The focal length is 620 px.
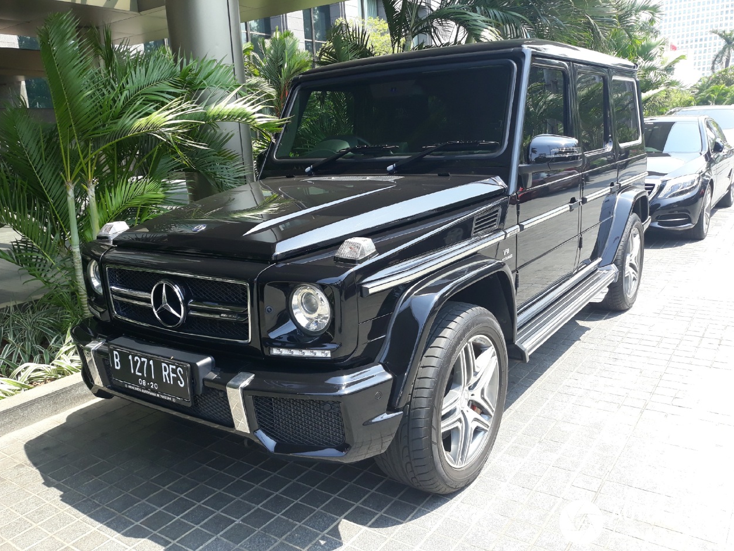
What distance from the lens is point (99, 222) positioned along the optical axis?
177 inches

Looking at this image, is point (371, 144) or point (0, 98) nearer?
point (371, 144)

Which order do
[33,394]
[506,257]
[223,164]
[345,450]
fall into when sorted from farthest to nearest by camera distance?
[223,164]
[33,394]
[506,257]
[345,450]

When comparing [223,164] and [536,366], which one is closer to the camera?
[536,366]

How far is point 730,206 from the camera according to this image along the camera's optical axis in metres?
11.5

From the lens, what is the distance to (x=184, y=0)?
5.64m

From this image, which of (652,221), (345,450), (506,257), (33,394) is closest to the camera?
(345,450)

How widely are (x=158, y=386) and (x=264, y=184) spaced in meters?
1.47

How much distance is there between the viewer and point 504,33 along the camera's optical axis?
28.8 ft

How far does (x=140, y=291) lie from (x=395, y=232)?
46.7 inches

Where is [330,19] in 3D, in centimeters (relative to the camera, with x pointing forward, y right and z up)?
(2697, -159, 1104)

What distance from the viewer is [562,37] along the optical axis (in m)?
9.04

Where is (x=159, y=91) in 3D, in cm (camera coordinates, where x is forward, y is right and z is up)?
(451, -150, 133)

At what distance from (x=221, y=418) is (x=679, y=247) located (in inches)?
294

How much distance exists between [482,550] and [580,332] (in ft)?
9.77

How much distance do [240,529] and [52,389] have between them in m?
1.94

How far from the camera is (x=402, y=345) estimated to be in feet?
8.09

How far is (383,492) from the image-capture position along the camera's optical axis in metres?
3.00

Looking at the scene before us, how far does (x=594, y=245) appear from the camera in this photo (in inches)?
192

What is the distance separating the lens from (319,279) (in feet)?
7.53

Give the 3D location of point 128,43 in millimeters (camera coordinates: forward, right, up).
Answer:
(5222, -1998, 1939)

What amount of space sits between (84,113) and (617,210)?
4028 mm

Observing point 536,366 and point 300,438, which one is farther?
point 536,366
